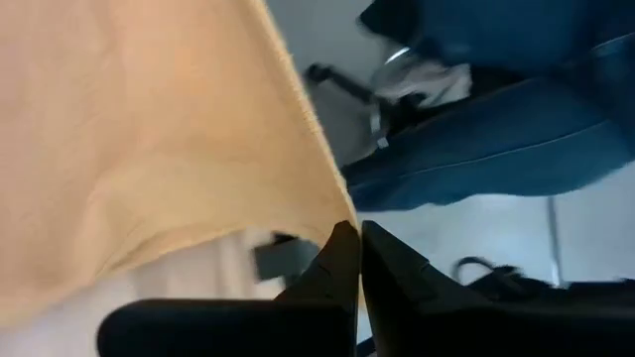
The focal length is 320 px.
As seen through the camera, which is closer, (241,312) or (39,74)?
(241,312)

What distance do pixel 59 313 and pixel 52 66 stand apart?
0.139 metres

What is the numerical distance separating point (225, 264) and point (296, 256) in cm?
5.9

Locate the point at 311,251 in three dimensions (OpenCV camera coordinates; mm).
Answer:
(-8, 59, 273)

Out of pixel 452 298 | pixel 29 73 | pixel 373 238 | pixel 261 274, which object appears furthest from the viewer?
pixel 261 274

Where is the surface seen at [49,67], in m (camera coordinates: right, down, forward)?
(-0.147, -0.062, 0.172)

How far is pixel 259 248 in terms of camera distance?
251 mm

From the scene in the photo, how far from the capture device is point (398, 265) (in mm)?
71

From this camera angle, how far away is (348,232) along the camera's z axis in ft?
0.299

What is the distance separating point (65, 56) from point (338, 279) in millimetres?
202

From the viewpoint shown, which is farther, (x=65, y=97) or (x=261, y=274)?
(x=261, y=274)

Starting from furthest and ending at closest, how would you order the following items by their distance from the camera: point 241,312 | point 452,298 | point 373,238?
point 373,238, point 452,298, point 241,312

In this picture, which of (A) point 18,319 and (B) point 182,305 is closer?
(B) point 182,305

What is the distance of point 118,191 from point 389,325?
17.8cm

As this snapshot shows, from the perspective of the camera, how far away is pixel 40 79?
17.1 centimetres

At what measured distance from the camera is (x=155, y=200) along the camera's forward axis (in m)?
0.188

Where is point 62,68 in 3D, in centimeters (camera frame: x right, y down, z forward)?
(-14.2, -6.2, 17.4)

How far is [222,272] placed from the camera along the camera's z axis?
0.232 meters

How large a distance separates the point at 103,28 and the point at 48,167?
0.272 feet

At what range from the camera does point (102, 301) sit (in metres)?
0.191

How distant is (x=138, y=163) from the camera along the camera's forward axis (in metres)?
0.187

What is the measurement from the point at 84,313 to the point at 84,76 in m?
0.138

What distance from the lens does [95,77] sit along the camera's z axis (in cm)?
17.9
